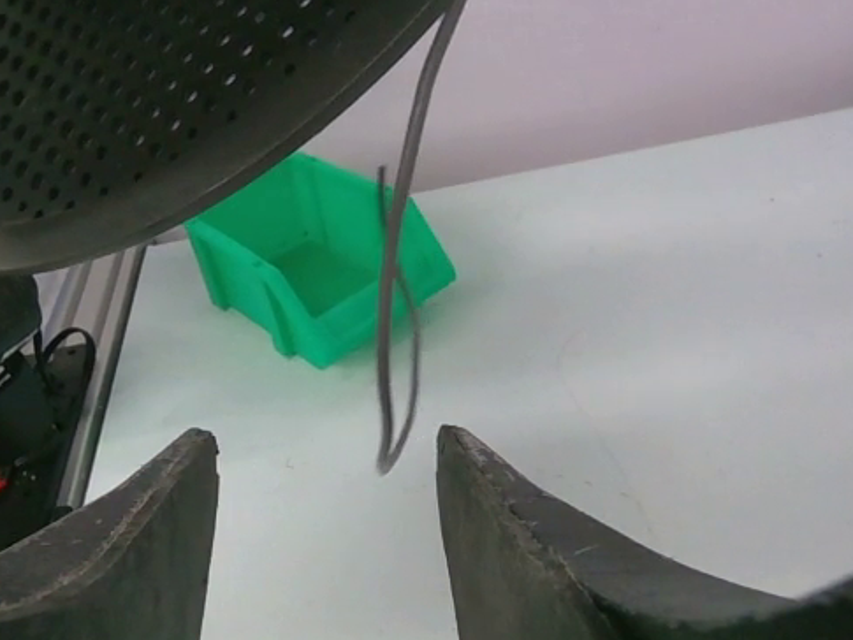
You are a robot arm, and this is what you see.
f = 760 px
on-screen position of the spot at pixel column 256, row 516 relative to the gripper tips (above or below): Below.
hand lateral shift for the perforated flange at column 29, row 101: 4.6 centimeters left.
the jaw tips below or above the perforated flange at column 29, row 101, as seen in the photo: Below.
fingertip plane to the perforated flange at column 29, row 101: 2.3 centimeters.
